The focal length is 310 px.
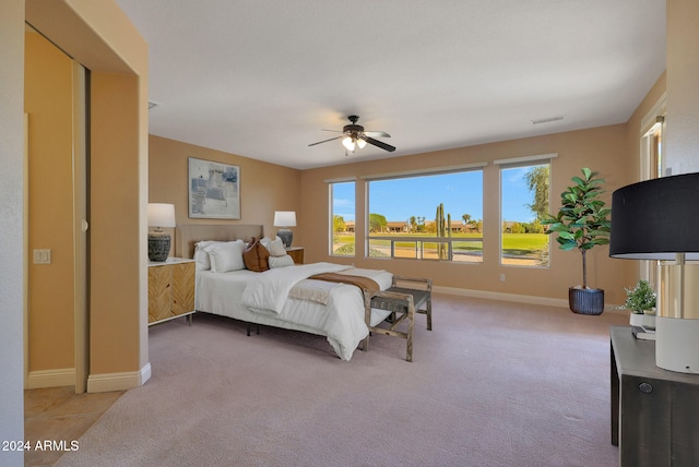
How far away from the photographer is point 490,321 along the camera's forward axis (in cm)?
395

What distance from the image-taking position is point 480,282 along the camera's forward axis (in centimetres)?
536

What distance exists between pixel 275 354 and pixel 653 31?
155 inches

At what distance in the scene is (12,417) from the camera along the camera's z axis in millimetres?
1130

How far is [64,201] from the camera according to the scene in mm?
2338

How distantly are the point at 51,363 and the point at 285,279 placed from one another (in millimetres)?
1864

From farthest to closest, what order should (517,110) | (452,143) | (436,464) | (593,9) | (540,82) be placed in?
(452,143) > (517,110) > (540,82) > (593,9) > (436,464)

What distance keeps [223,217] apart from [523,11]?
4971 millimetres

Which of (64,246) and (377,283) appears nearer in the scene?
(64,246)

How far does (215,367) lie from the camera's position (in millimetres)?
2660

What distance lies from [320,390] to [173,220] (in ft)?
9.16

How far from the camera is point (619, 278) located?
4.36m

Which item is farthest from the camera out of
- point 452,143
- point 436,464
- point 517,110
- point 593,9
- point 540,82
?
point 452,143

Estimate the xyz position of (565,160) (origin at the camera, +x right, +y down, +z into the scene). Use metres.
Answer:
(3.20, -1.08, 4.64)

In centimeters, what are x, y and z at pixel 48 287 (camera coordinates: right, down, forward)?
(-224, 40, 233)

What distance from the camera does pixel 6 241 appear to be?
1.11 m

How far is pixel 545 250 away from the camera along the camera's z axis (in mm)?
4895

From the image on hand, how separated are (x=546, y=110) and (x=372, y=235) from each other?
3691 mm

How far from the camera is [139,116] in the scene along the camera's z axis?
89.7 inches

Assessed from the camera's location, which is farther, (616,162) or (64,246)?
(616,162)

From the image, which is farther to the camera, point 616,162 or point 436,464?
point 616,162

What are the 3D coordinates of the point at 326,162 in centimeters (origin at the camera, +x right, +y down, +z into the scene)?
(-49, -150, 655)

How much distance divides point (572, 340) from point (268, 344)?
3.16m
